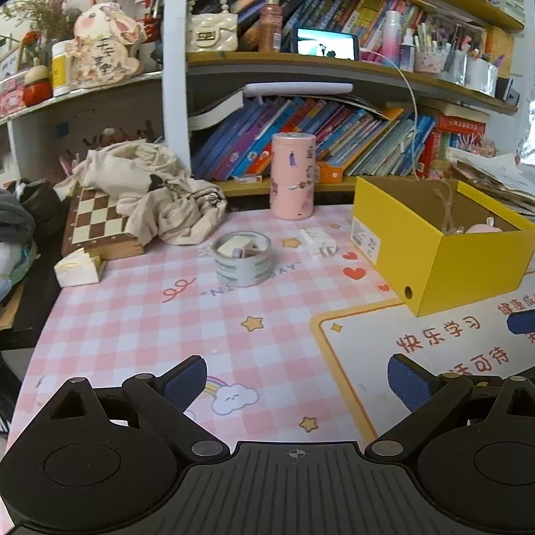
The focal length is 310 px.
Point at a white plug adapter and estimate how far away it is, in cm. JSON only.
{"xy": [319, 243], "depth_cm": 48.1}
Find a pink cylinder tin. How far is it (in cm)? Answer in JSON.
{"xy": [292, 176], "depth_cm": 54.9}
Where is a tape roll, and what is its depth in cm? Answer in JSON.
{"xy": [243, 258], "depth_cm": 39.4}
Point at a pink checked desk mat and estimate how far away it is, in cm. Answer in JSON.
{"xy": [141, 321], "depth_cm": 35.1}
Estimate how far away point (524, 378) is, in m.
0.079
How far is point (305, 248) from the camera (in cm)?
51.3
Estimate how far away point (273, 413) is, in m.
0.265
